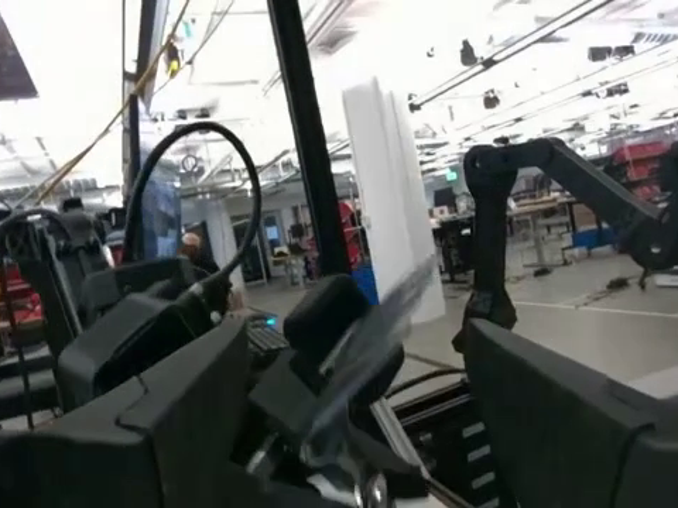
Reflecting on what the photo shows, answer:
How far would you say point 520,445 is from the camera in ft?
0.271

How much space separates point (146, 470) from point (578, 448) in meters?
0.060

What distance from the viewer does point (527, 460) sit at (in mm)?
81

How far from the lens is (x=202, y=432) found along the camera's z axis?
0.241 ft

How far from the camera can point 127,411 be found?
6.1 centimetres

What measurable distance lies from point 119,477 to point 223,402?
3.5cm

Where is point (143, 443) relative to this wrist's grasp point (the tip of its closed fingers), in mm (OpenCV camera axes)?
(-28, 3, -55)

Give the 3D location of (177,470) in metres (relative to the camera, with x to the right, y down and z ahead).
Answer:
(-0.023, 0.031, 0.064)

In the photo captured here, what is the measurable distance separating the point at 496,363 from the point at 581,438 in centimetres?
2.4

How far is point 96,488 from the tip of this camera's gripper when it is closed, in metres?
0.072

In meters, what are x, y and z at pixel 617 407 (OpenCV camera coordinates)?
(0.039, 0.022, 0.066)

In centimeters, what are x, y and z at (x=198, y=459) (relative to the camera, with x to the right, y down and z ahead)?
(-2.3, 3.3, 7.2)

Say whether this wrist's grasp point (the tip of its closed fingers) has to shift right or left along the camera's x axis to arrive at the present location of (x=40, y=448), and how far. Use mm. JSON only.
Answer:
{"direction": "left", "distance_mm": 29}

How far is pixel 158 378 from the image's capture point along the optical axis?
7.2 centimetres

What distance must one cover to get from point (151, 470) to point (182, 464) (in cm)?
1.0

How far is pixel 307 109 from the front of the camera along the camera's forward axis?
0.542 metres

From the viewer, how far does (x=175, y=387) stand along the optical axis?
0.068 meters

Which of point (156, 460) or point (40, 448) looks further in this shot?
point (156, 460)

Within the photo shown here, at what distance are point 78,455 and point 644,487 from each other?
64 millimetres

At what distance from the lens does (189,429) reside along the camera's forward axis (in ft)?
0.222

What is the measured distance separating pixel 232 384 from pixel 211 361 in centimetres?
1.3

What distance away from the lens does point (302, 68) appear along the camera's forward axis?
1.788 ft
